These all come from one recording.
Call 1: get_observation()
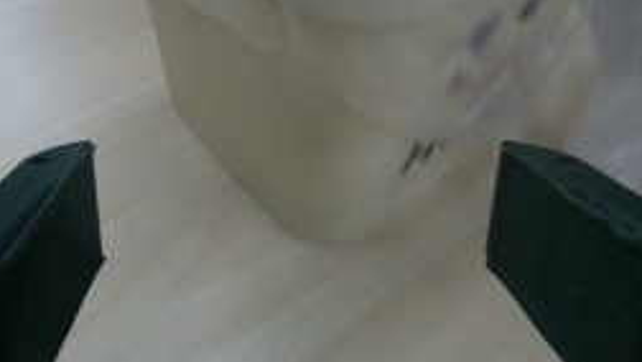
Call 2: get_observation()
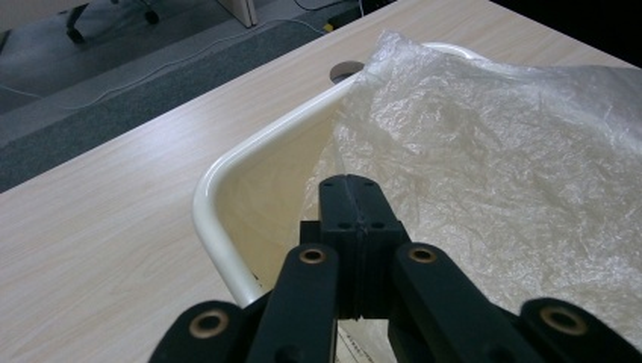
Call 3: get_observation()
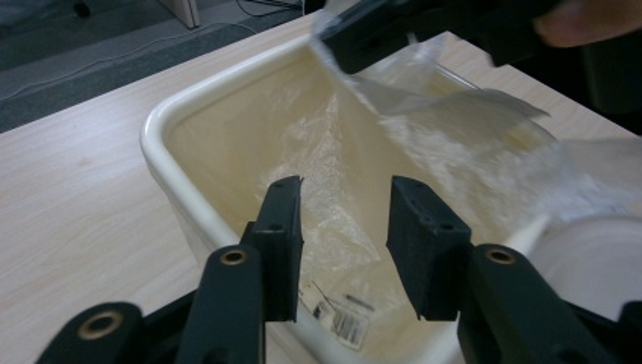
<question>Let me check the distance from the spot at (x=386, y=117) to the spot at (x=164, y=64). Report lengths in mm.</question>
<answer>1492</answer>
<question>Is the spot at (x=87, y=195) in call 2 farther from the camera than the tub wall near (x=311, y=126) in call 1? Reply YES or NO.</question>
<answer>YES</answer>
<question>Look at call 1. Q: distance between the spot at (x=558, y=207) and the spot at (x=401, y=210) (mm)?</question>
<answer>176</answer>
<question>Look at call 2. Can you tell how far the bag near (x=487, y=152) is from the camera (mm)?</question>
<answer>158</answer>
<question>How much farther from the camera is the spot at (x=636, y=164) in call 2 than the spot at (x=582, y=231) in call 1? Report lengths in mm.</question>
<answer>35</answer>
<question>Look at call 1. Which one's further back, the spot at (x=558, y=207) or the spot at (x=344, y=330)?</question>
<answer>spot at (x=344, y=330)</answer>
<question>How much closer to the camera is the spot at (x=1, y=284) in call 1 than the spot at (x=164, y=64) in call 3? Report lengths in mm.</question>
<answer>1363</answer>
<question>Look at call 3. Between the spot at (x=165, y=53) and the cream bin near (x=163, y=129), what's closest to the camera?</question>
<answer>cream bin near (x=163, y=129)</answer>
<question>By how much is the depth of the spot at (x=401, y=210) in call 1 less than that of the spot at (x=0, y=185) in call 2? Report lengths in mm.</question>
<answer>875</answer>
